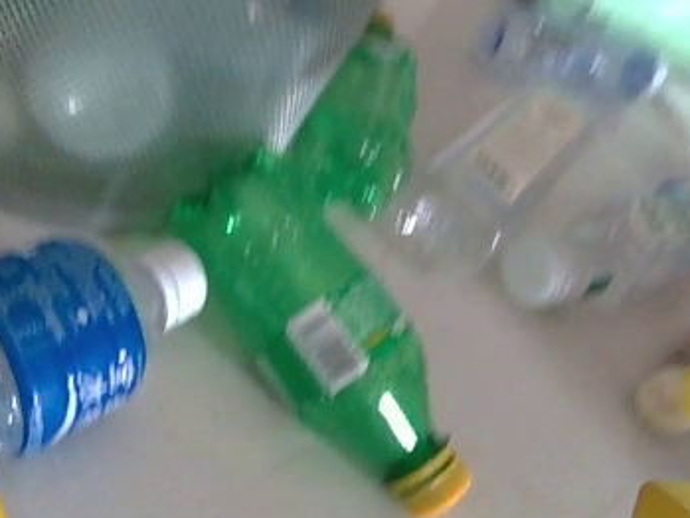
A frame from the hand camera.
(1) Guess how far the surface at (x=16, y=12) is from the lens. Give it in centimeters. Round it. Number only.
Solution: 25
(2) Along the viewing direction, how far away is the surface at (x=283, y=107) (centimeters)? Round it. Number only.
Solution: 33
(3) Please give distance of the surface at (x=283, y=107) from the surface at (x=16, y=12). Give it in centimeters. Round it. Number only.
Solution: 12
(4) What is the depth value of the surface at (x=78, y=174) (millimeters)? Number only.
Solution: 311
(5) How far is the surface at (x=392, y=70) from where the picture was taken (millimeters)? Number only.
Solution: 419
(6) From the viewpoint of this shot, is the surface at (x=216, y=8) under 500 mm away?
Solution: yes
